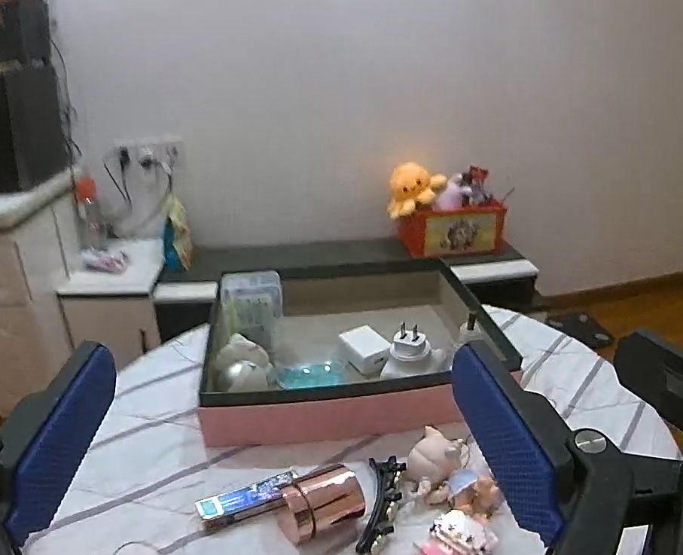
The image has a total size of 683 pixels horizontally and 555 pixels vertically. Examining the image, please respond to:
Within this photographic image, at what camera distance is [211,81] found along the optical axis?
1.312m

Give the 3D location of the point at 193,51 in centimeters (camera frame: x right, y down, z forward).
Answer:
(-45.1, -69.8, 126.2)

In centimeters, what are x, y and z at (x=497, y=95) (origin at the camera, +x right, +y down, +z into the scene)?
(56.3, -61.4, 147.0)

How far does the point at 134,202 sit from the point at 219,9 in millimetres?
697

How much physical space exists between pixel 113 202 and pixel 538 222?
61.86 inches

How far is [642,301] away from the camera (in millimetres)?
1891

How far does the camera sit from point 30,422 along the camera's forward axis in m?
0.075

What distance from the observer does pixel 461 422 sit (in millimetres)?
387

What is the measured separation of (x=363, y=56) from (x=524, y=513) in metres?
1.475

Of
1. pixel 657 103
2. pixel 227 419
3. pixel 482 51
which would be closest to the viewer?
pixel 227 419

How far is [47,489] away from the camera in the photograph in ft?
0.233

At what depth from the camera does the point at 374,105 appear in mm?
1426

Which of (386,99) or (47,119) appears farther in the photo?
(386,99)

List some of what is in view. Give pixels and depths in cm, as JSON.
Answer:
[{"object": "hair clip", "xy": [381, 506], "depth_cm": 29.6}, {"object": "pink box", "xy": [328, 418], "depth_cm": 36.1}, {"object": "copper tube", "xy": [320, 501], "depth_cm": 27.2}]

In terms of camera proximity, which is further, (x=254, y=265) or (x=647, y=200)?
(x=647, y=200)

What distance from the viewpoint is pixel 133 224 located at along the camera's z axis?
144.7 centimetres

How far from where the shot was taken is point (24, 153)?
1.029 meters

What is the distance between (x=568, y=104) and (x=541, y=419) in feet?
5.861
